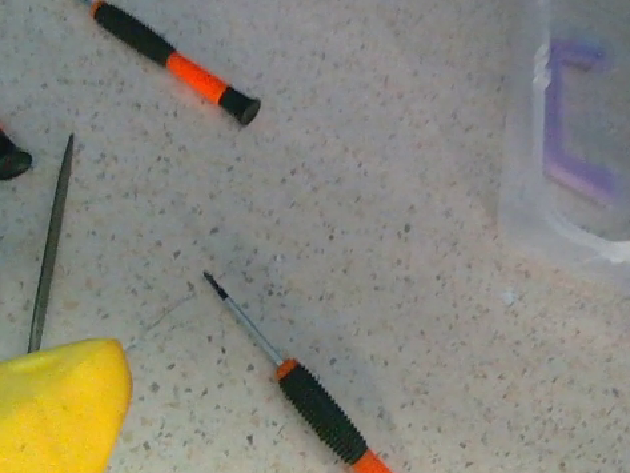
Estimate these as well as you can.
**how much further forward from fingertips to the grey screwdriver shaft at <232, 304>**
approximately 3.9 in

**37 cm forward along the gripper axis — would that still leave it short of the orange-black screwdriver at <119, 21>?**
no

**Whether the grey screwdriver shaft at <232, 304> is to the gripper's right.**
no

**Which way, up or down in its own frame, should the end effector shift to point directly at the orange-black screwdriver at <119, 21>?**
up

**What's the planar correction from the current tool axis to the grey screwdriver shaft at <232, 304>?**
left: 2.5 in / down: 2.7 in

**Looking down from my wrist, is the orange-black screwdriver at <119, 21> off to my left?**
yes

